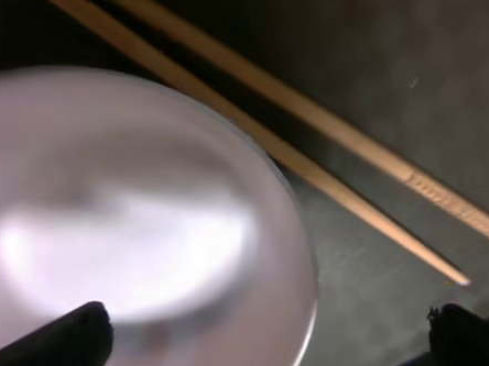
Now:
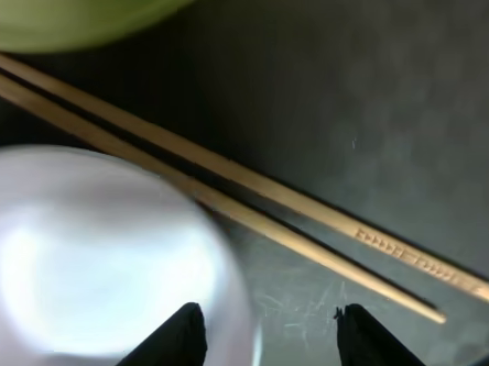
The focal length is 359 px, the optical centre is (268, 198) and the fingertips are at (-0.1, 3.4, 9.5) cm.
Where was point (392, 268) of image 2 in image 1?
[427, 218]
